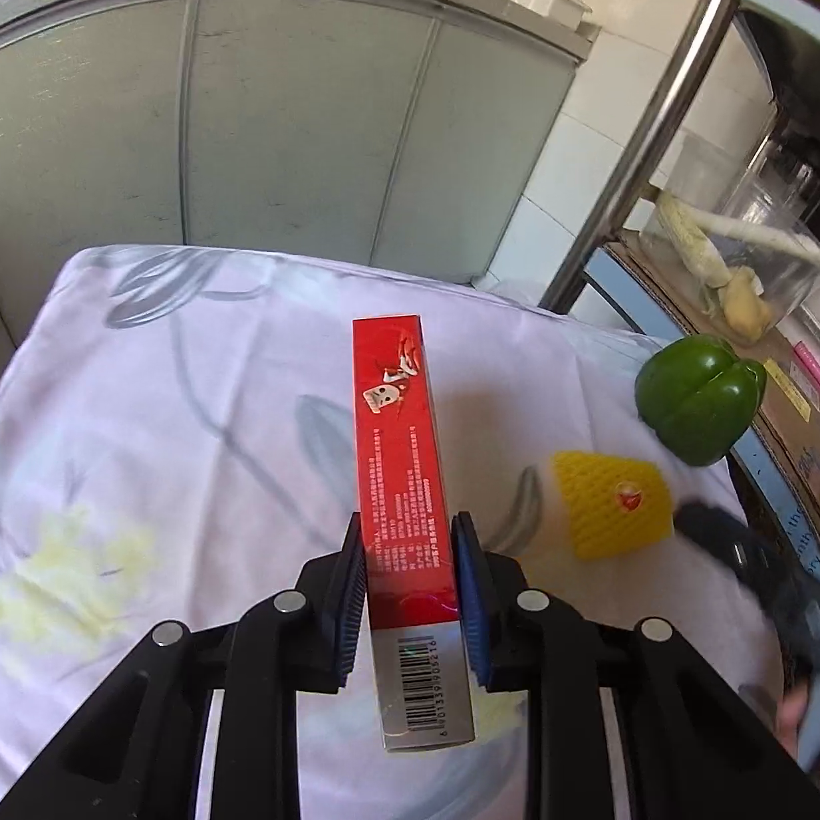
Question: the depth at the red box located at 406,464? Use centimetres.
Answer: 11.4

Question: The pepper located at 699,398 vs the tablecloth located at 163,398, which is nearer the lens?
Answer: tablecloth

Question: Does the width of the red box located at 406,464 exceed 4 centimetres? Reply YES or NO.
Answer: NO

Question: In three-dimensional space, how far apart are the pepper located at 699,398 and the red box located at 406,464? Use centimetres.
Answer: 21.4

